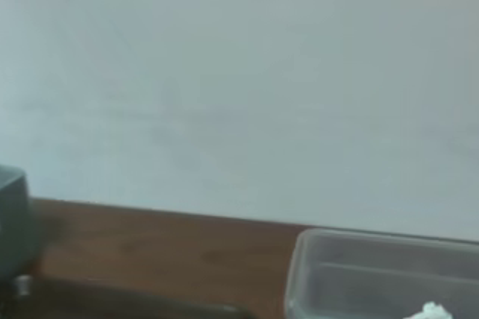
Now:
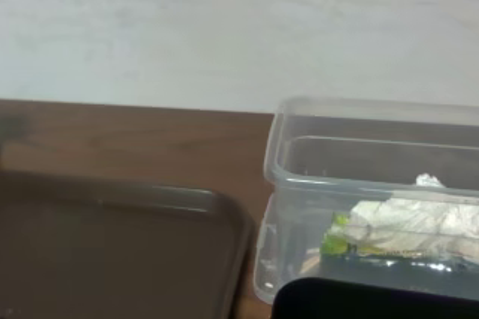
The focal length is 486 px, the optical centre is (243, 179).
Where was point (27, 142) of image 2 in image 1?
[67, 246]
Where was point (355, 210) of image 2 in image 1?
out of view
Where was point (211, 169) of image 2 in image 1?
[234, 281]
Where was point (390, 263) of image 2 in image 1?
out of view
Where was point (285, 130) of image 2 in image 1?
[304, 264]
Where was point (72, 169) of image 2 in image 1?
[107, 276]
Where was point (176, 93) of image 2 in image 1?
[203, 201]
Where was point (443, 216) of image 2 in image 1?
out of view
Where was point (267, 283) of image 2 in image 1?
out of view
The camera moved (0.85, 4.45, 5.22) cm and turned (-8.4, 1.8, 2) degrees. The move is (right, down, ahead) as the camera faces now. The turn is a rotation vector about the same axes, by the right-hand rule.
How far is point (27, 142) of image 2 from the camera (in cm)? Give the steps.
Match in image 1: (67, 246)
Lens distortion: small
With the camera's turn undone = (67, 246) rotated by (8.4, -1.8, -2) degrees = (53, 181)
Parallax in y = 181 - 142 = 39 px
Pixels from centre = 181 - 179 = 2 px
Depth = (focal length · move down - pixels from centre · move ahead) / parallax = (486 · 4.45 - 2 · 5.22) / 39 = (2162.7 - 10.44) / 39 = 2152.26 / 39 = 55.2 cm
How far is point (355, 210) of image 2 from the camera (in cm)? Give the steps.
Match in image 1: out of view, so can't triangulate
Depth ≈ 34.9 cm
